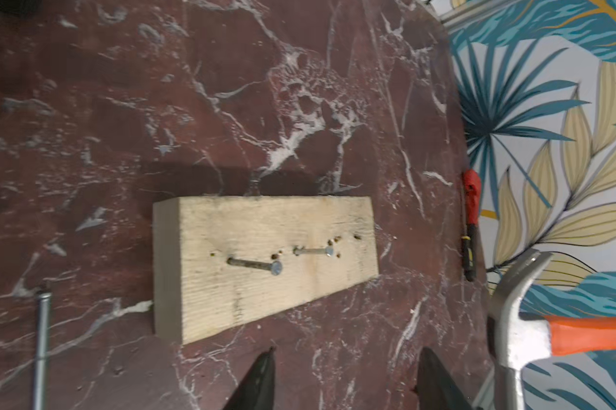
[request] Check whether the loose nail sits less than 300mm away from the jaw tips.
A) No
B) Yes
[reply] B) Yes
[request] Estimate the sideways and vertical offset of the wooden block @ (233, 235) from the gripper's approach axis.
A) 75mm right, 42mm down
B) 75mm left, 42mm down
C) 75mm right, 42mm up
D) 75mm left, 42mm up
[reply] B) 75mm left, 42mm down
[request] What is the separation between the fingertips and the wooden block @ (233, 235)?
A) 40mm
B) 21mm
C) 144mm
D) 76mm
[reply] C) 144mm
